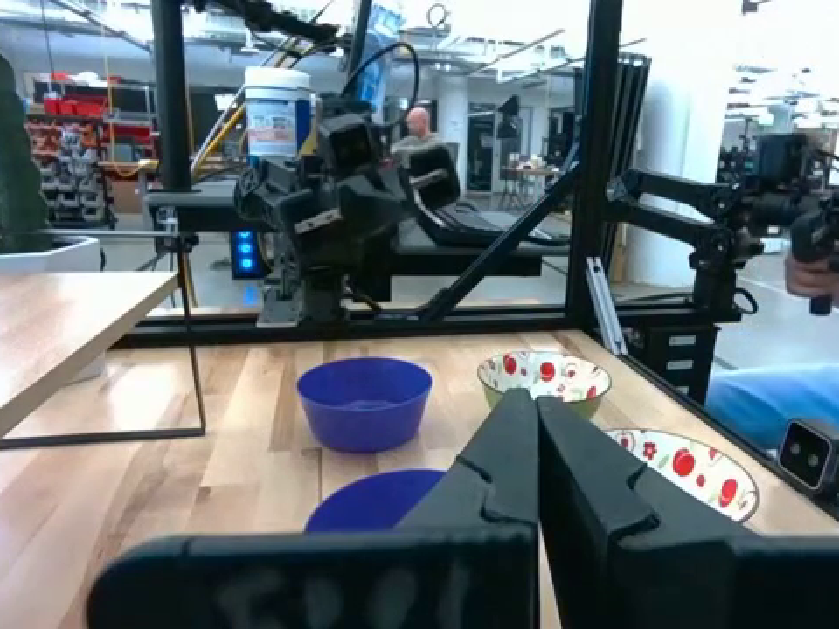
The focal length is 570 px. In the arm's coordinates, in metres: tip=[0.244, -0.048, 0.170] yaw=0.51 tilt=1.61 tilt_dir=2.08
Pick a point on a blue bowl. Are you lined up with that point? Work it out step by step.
Blue bowl: at (369, 504)
Going straight down, the gripper lands: below the image
Gap right in the image ≈ -0.077 m
Gap up in the image ≈ 0.203 m
Image right, in the arm's axes = (cos(yaw), sin(yaw)) = (cos(0.51), sin(0.51)) = (0.873, 0.488)
Image up, in the arm's axes = (-sin(yaw), cos(yaw)) = (-0.488, 0.873)
Move = gap right × image right + gap up × image up = -0.077 × (0.873, 0.488) + 0.203 × (-0.488, 0.873) = (-0.166, 0.140) m
Goal = tip + move = (0.244, -0.048) + (-0.166, 0.140) = (0.078, 0.092) m
Distance to move = √((-0.166)² + 0.140²) = 0.217 m
Lined up (within 0.02 m)? 0.217 ≥ 0.02, so no
